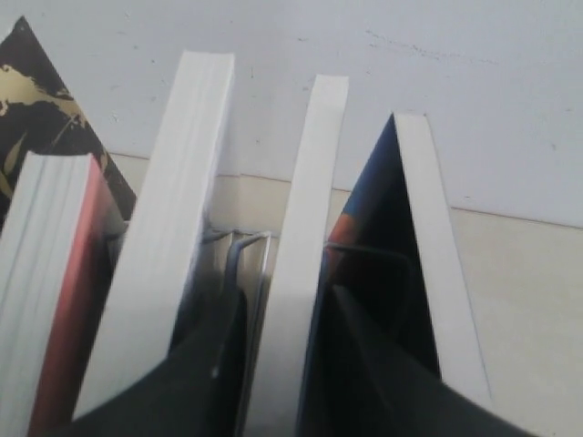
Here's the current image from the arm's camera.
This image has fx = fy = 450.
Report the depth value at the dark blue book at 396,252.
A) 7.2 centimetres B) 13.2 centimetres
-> B
